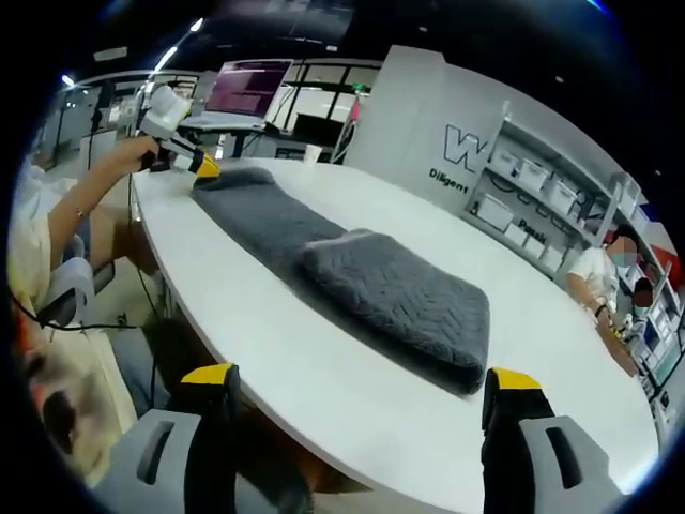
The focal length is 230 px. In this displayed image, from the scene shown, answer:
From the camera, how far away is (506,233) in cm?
198.1

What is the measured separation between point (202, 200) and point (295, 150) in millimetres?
2542

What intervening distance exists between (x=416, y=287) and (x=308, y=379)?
0.157 metres

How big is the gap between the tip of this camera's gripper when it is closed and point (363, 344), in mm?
66

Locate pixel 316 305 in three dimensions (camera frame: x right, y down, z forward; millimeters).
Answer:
(-37, 38, 214)

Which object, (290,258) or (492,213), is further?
(492,213)

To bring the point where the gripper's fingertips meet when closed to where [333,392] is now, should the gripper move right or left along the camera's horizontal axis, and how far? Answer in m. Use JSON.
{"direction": "left", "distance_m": 0.026}

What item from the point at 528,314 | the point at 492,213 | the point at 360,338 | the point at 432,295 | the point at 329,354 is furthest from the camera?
the point at 492,213

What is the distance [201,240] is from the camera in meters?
0.230

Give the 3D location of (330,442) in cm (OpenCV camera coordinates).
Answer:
(-1.5, 11.0, 10.9)

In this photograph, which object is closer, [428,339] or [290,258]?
[428,339]

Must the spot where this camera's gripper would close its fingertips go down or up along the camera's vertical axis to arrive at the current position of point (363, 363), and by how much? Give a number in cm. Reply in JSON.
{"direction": "down", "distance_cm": 2.4}

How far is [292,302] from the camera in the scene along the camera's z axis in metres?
0.206

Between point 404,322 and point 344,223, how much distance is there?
28.1 cm

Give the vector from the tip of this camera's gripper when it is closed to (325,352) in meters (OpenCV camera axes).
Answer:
(-0.034, 0.014, 0.043)

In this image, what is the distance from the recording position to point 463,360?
0.538 ft

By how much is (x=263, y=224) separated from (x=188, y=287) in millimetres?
148

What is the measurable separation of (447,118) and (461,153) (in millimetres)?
496

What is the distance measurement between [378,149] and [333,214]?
267.7cm

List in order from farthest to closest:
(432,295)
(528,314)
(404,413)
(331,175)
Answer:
1. (331,175)
2. (528,314)
3. (432,295)
4. (404,413)

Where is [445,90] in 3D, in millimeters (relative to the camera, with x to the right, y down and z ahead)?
(1152, -2220, 2044)

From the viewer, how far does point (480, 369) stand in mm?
158

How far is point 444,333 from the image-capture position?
0.189 m

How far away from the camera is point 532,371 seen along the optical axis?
22.1 centimetres

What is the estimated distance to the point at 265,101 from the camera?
0.524m

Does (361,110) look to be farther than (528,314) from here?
Yes

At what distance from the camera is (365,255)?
268 mm
